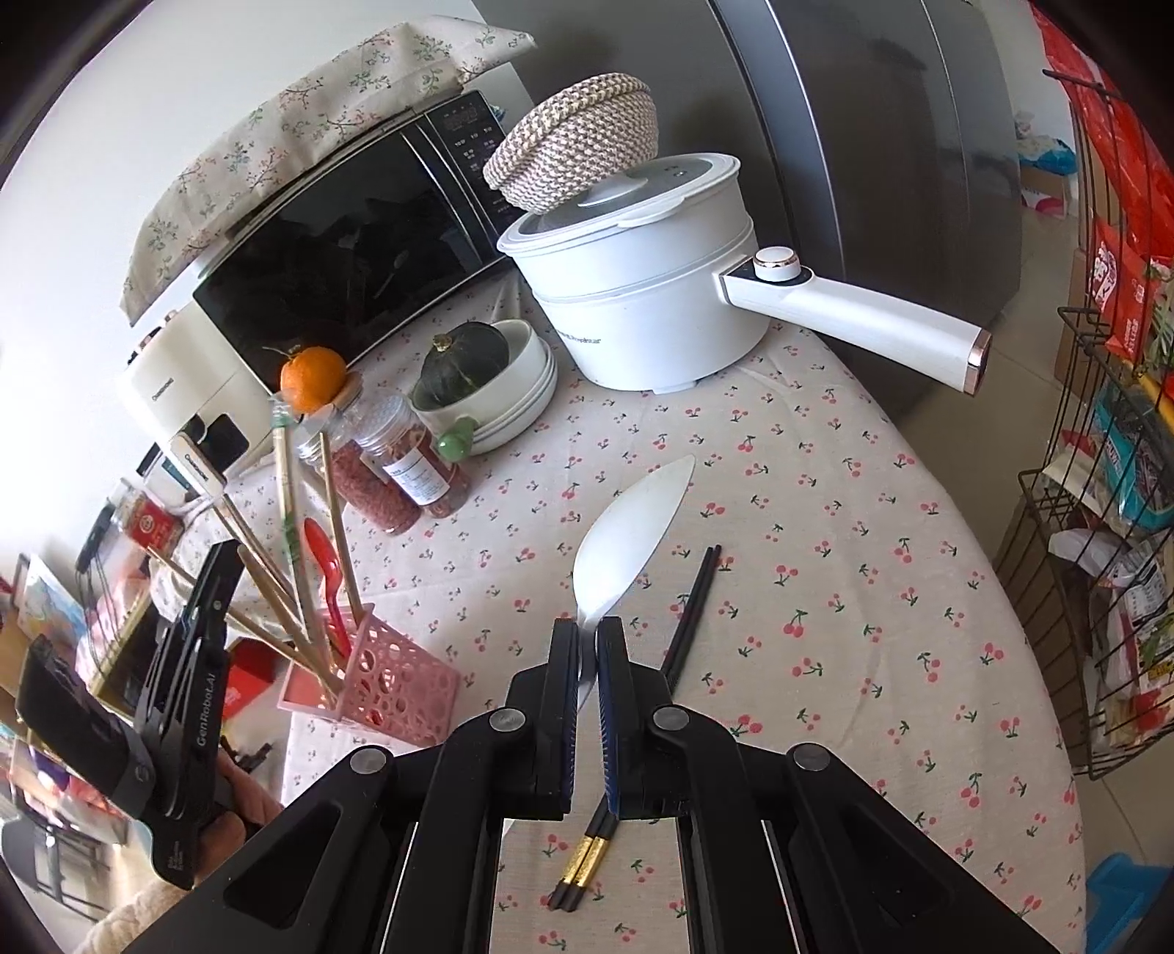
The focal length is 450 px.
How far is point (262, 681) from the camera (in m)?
0.839
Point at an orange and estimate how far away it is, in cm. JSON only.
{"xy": [315, 372], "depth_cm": 40.8}
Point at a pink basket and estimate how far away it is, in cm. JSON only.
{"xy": [397, 690], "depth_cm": 25.4}
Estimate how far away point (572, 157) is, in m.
0.272
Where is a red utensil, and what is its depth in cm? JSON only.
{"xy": [320, 544], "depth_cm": 21.0}
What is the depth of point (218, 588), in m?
0.166
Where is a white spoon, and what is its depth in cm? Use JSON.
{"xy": [625, 534], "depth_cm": 13.3}
